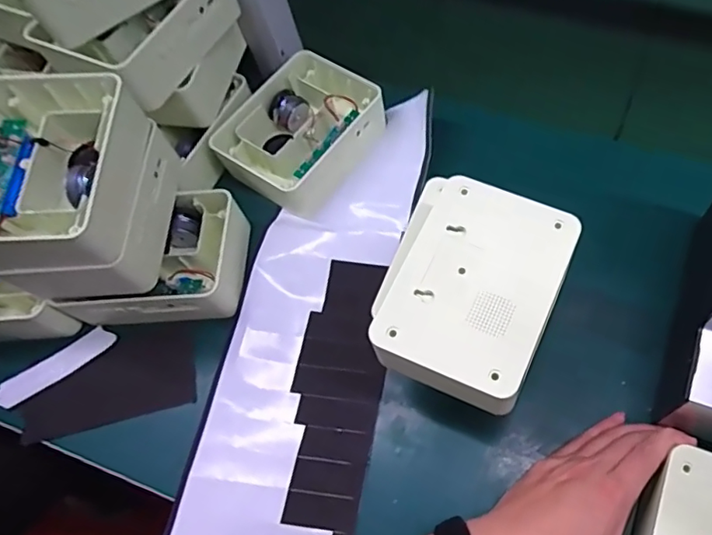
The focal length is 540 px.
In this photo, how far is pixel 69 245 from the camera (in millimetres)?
402

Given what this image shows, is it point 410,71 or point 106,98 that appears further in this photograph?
point 410,71

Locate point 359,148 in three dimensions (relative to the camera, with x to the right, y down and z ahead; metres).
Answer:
(0.008, -0.114, 0.534)

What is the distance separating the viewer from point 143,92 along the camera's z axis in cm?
47.1

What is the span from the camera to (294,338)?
1.562ft

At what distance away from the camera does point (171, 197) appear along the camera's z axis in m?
0.504

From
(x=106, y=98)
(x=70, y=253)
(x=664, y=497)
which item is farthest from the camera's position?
(x=106, y=98)

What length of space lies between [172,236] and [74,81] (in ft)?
0.446

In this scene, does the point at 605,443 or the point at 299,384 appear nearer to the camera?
the point at 605,443

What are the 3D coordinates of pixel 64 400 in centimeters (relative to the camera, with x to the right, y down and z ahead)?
(-23.5, 11.2, 49.7)

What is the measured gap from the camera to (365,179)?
53.3cm

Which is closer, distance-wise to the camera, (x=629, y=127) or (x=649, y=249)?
(x=649, y=249)

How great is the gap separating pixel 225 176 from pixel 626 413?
1.438 ft

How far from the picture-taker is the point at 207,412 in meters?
0.459

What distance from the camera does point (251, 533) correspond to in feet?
1.354

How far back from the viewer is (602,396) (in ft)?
1.313

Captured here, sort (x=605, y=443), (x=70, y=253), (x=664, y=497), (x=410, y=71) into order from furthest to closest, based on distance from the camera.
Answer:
1. (x=410, y=71)
2. (x=70, y=253)
3. (x=605, y=443)
4. (x=664, y=497)

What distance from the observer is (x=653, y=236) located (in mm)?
453

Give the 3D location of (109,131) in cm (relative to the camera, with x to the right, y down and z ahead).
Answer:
(-17.0, -9.6, 43.0)

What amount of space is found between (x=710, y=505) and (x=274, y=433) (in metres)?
0.318

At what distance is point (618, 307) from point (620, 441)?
0.117 metres

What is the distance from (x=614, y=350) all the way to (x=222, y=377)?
0.323 meters

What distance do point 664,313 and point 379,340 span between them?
0.247m
